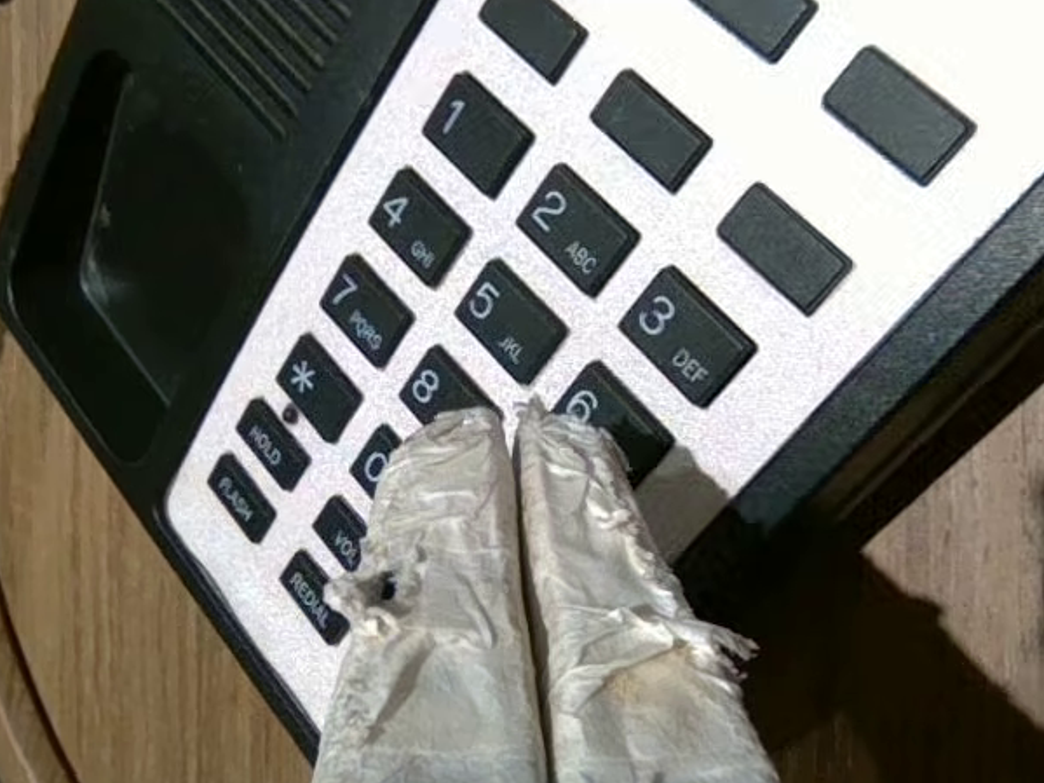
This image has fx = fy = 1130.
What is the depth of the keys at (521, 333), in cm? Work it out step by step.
Actual size ≈ 1.4 cm
Opposite edges: (474, 286), (548, 360)
Size in pixels = √((548 - 474)² + (360 - 286)²) = 105 px
Distance from the camera = focal length · actual size / size in pixels = 1130 · 1.4 / 105 = 15.1 cm
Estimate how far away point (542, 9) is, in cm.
13.7
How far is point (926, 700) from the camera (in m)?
0.16
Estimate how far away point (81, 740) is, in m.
0.27
